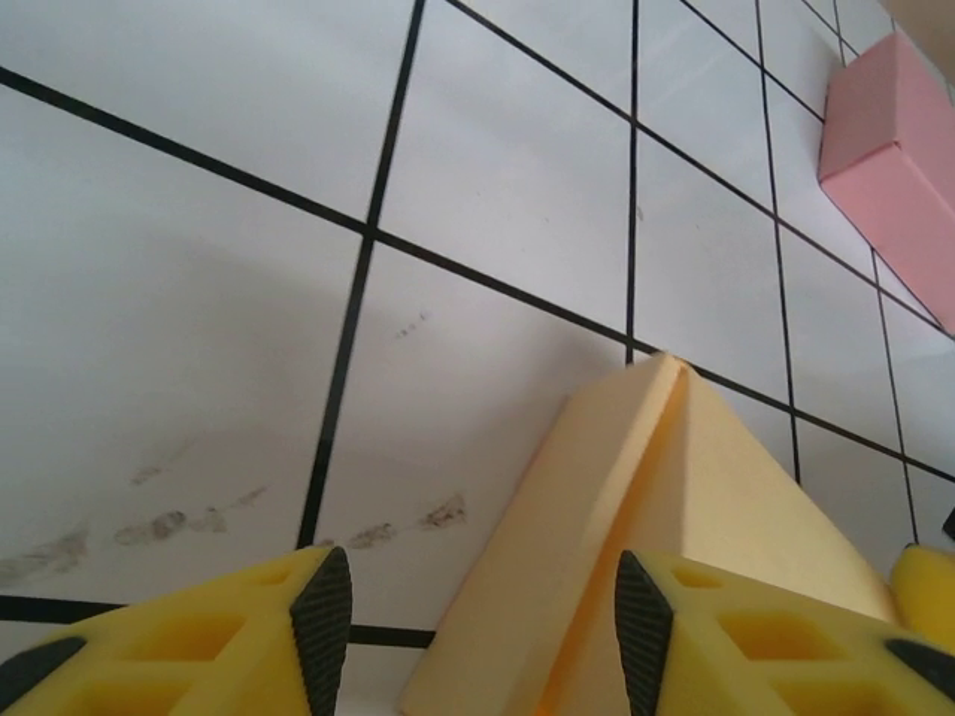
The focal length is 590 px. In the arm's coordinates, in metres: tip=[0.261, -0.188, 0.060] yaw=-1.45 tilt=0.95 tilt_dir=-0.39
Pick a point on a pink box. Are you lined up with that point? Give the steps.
Pink box: at (887, 164)
Where the gripper would land if lowered vertically: (351, 570)
Offset right in the picture ≈ 0.265 m
Offset up in the picture ≈ 0.198 m
Picture right, in the arm's axes = (cos(yaw), sin(yaw)) = (cos(-1.45), sin(-1.45)) = (0.121, -0.993)
Picture up, in the arm's axes = (-sin(yaw), cos(yaw)) = (0.993, 0.121)
Move = offset right × picture right + offset up × picture up = 0.265 × (0.121, -0.993) + 0.198 × (0.993, 0.121) = (0.229, -0.239) m
Goal = tip + move = (0.261, -0.188) + (0.229, -0.239) = (0.490, -0.427) m
Length of the move = √(0.229² + (-0.239)²) = 0.331 m
Lined up (within 0.02 m)? 0.331 ≥ 0.02, so no
